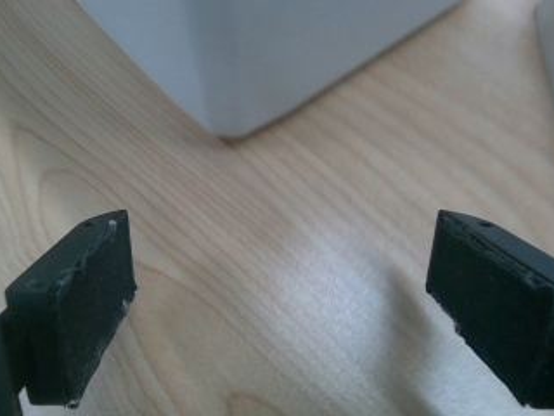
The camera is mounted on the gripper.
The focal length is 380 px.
(1) Find the distance between the spot at pixel column 71, row 144 and the camera.
A) 13.7 centimeters B) 29.3 centimeters
Solution: A) 13.7 centimeters
(2) How far away from the viewer does the spot at pixel column 270, row 59 sit?
A) 11.2 centimeters B) 6.1 centimeters
Solution: A) 11.2 centimeters
(3) What's the z-distance of the spot at pixel column 135, row 328 from the camera?
A) 17.9 centimeters B) 29.8 centimeters C) 10.7 centimeters
Solution: C) 10.7 centimeters
